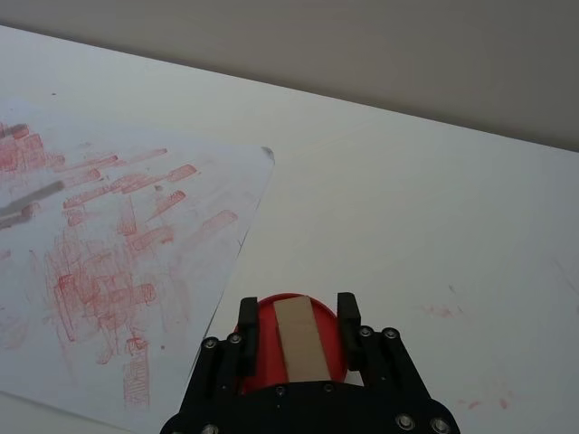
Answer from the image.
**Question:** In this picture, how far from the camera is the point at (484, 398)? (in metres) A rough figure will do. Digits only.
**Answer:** 0.19

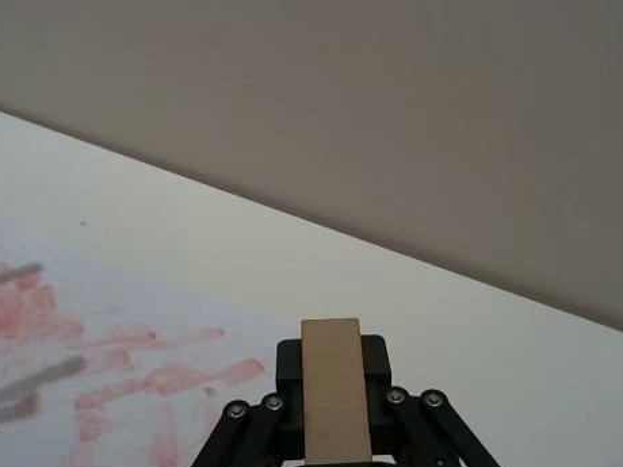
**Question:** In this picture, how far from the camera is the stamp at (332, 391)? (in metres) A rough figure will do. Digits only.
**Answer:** 0.14

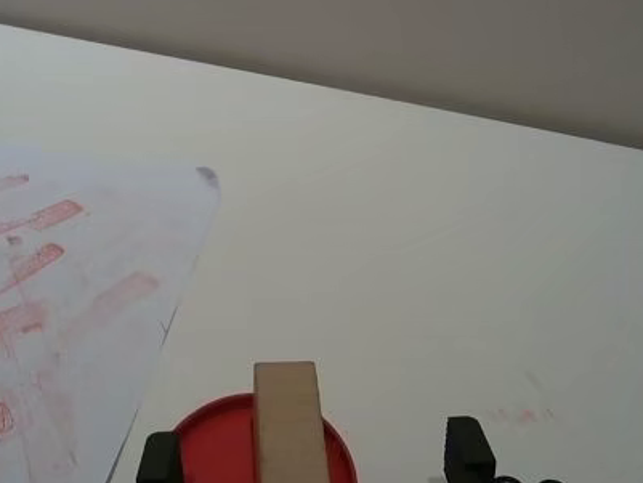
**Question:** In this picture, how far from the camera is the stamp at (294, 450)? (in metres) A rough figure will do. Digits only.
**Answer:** 0.16

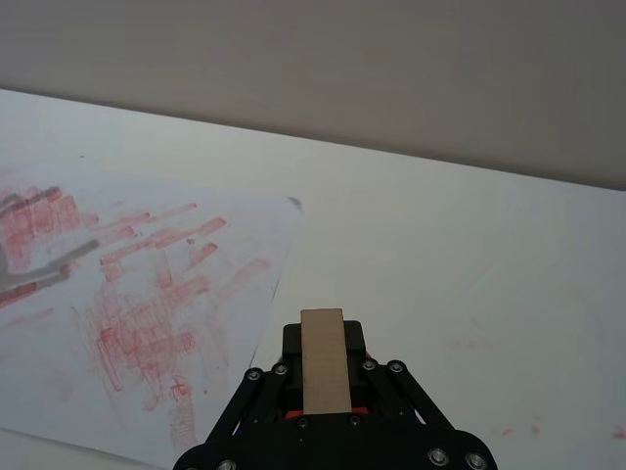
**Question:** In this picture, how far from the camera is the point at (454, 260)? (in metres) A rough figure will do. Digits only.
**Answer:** 0.28

